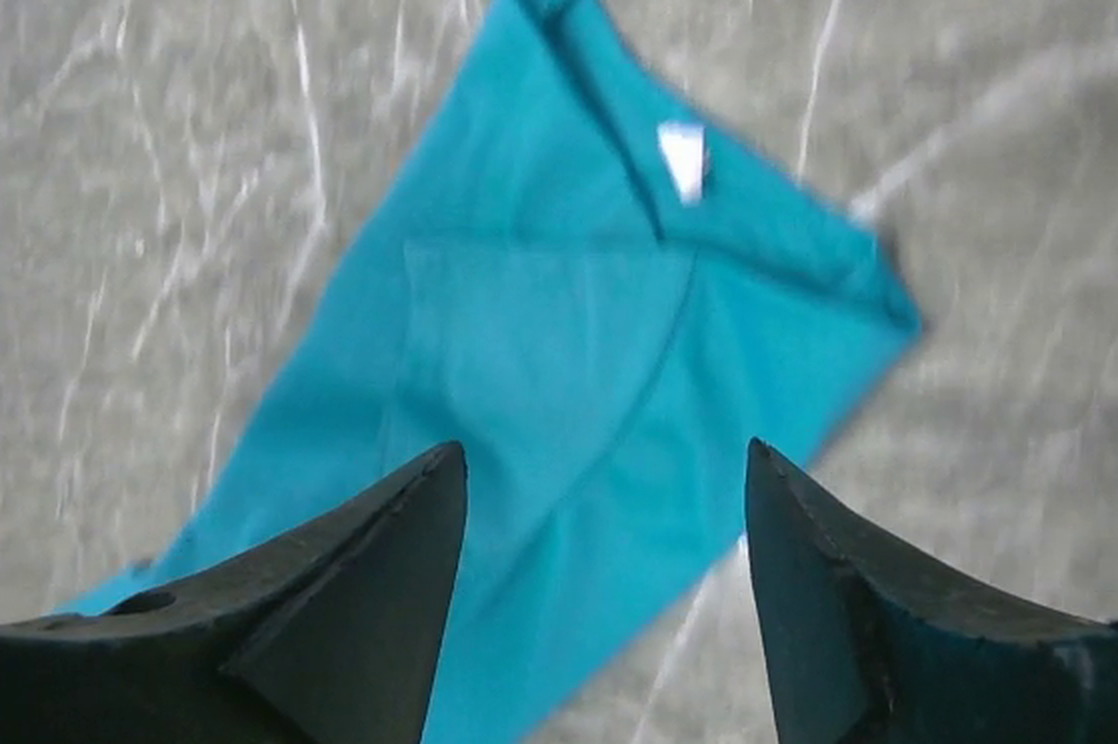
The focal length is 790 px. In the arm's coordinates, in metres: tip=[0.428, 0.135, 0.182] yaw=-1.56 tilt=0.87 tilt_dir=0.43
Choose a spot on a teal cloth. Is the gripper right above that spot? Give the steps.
Teal cloth: pixel (531, 307)
Where the gripper would land: (805, 377)
Gap right in the image ~ -0.117 m
Gap up in the image ~ 0.024 m
Image right, in the arm's axes = (cos(yaw), sin(yaw)) = (cos(-1.56), sin(-1.56)) = (0.011, -1.000)
Image up, in the arm's axes = (-sin(yaw), cos(yaw)) = (1.000, 0.011)
Move = gap right * image right + gap up * image up = -0.117 * (0.011, -1.000) + 0.024 * (1.000, 0.011) = (0.023, 0.117) m
New position = tip + move = (0.428, 0.135) + (0.023, 0.117) = (0.451, 0.252) m
Length of the move = sqrt(0.023**2 + 0.117**2) = 0.119 m
Lined up (within 0.02 m)? 0.119 >= 0.02, so no
